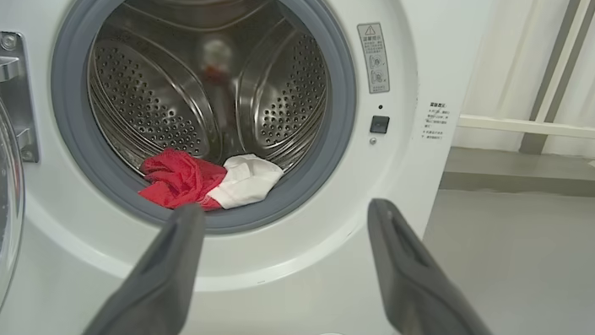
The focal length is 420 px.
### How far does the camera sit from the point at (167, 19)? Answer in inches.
27.9 in.

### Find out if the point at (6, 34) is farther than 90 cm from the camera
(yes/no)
No.

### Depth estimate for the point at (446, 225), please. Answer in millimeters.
1173 mm.

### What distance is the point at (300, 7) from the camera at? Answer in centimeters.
40.6 cm.

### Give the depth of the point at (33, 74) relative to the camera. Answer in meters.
0.399 m.

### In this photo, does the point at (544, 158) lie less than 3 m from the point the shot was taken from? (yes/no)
Yes.

